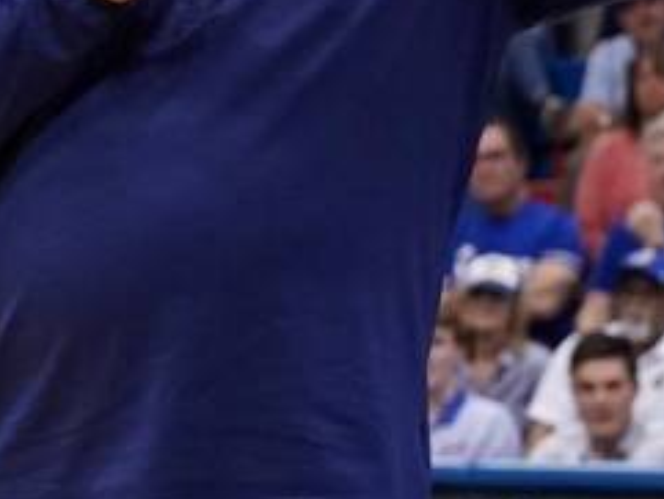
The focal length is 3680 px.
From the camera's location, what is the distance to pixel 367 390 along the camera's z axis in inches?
141

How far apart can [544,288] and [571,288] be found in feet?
0.33

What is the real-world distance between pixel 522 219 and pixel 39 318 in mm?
9763

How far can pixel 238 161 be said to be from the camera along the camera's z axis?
358 cm

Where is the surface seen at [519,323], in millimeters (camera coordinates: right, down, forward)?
(630, 251, 12402)

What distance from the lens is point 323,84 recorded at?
3.61 meters

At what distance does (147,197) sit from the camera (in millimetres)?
3586

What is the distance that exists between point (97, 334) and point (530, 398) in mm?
8654

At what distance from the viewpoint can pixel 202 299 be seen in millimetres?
3563

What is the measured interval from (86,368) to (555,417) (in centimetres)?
815

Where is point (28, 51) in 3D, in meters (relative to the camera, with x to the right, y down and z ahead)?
(-0.29, -0.19, 3.53)

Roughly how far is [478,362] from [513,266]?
0.42m

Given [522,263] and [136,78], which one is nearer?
[136,78]

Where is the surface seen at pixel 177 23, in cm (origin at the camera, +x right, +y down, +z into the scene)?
(-15, -22, 364)

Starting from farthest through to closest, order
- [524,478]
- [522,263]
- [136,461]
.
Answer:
[522,263] > [524,478] > [136,461]

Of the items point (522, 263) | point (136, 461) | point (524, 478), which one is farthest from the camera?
point (522, 263)

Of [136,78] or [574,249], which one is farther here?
[574,249]

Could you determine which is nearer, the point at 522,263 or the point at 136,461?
the point at 136,461

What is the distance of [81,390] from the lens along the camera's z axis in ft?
11.8

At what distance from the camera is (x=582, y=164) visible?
1381cm

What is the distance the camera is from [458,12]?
374 centimetres

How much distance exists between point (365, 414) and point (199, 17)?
42 centimetres

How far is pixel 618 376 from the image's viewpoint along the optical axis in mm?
11286
